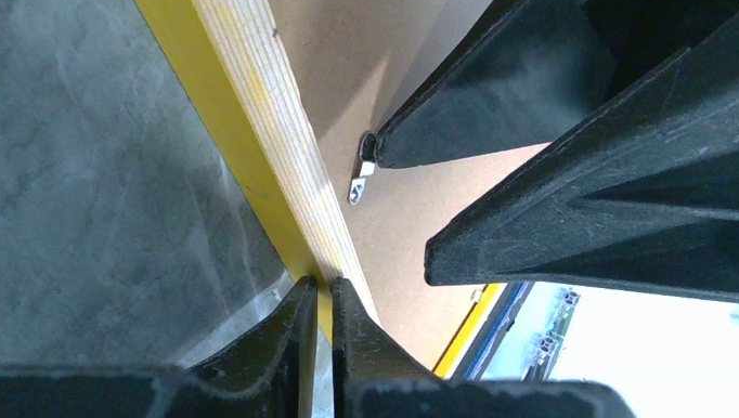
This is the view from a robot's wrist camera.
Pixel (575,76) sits 14 centimetres from the camera.
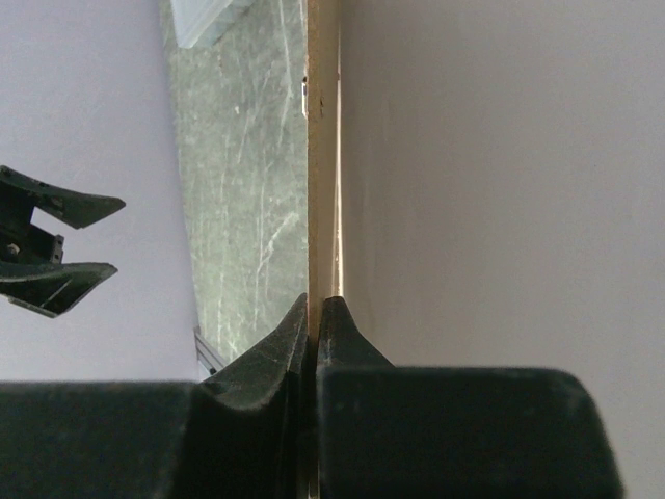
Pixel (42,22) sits 74 centimetres from the camera.
